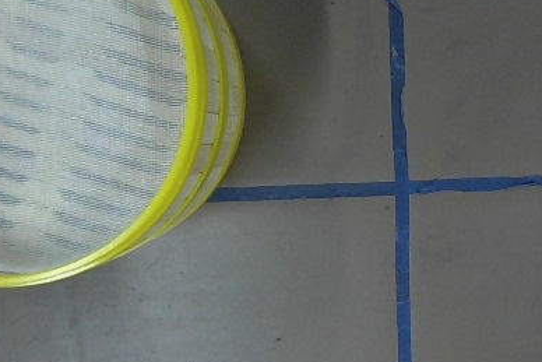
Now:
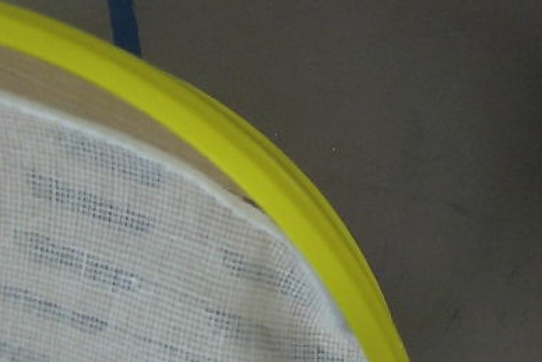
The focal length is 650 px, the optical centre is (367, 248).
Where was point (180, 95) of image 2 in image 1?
out of view
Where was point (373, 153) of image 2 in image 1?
out of view
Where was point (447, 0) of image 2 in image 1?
out of view
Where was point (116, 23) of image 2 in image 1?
out of view
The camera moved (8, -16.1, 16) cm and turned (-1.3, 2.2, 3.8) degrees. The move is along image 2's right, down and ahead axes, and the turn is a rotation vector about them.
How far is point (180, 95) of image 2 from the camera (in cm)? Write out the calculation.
Same point in image 1: out of view, so can't triangulate
Estimated depth ≈ 12.0 cm
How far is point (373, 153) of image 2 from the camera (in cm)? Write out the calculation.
Same point in image 1: out of view, so can't triangulate
Estimated depth ≈ 27.3 cm
